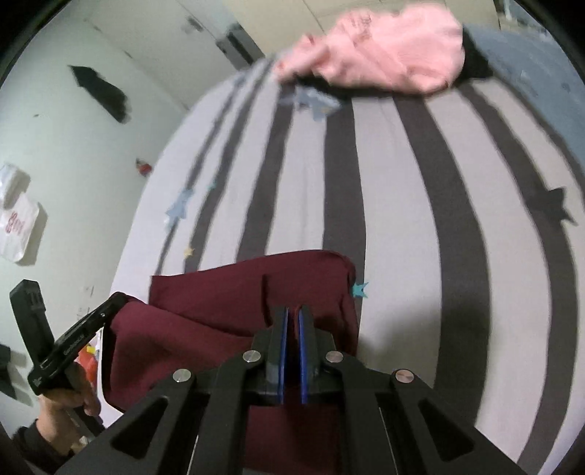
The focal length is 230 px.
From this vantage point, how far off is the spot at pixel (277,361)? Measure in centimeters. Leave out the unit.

7.6

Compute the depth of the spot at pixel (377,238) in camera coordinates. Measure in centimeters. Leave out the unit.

18.3

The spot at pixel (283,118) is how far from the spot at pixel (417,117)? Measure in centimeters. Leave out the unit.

21.4

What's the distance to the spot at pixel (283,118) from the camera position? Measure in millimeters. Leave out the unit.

329

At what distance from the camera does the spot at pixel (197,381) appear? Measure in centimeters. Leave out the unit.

6.6

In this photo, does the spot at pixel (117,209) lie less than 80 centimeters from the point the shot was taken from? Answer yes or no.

no

